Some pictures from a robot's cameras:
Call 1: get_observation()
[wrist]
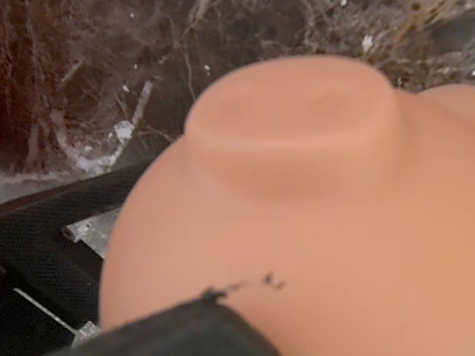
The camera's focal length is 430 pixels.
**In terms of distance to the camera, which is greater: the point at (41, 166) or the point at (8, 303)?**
Comparing the point at (41, 166) with the point at (8, 303), the object at greater depth is the point at (41, 166).

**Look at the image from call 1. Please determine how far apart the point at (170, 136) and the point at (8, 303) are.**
The vector from the point at (170, 136) to the point at (8, 303) has a length of 7.7 cm.

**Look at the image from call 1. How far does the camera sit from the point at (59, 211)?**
The distance between the lens and the point at (59, 211) is 14.9 cm.

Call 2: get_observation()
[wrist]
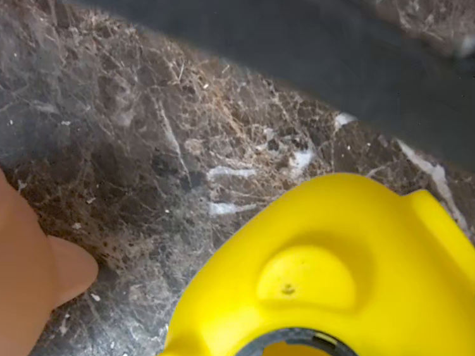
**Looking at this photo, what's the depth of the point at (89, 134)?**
Measured from the camera, the point at (89, 134) is 22.7 cm away.

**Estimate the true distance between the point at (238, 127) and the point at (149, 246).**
The actual distance between the point at (238, 127) and the point at (149, 246) is close to 7.1 cm.

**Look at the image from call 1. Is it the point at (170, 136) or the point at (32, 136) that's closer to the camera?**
Weighing the point at (170, 136) against the point at (32, 136) for camera distance, the nearer is the point at (170, 136).

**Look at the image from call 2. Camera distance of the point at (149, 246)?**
The point at (149, 246) has a depth from the camera of 21.9 cm.

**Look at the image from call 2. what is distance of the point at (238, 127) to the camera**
By my estimate, the point at (238, 127) is 22.0 cm from the camera.

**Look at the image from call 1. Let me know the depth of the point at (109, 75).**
The camera sees the point at (109, 75) at a depth of 17.6 cm.

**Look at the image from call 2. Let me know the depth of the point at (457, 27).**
From the lens, the point at (457, 27) is about 21.3 cm away.

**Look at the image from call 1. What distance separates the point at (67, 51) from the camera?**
The distance from the camera to the point at (67, 51) is 18.0 cm.

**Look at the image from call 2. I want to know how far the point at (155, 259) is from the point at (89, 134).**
In the real scene, the point at (155, 259) and the point at (89, 134) are separated by 6.5 cm, point to point.

